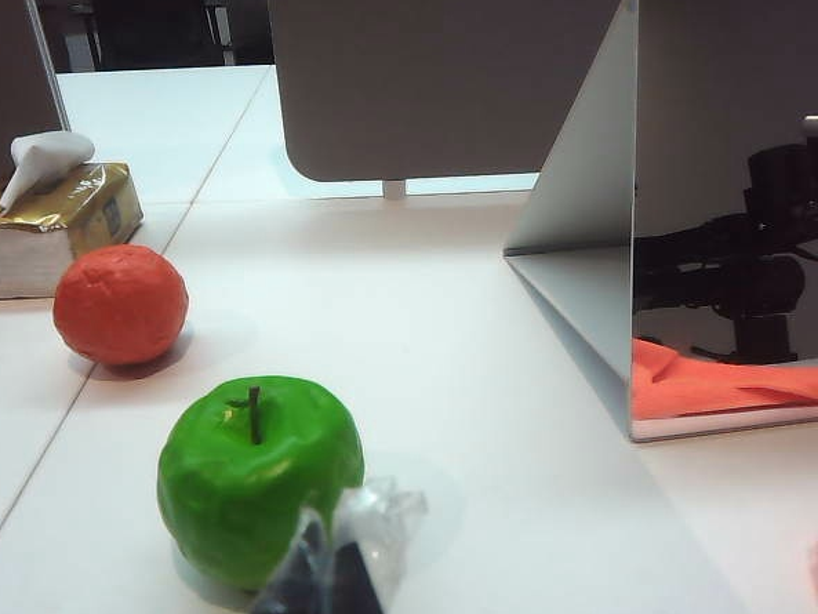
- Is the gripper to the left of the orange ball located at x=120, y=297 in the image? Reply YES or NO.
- NO.
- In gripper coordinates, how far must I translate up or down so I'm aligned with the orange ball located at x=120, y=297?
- 3.5 inches down.
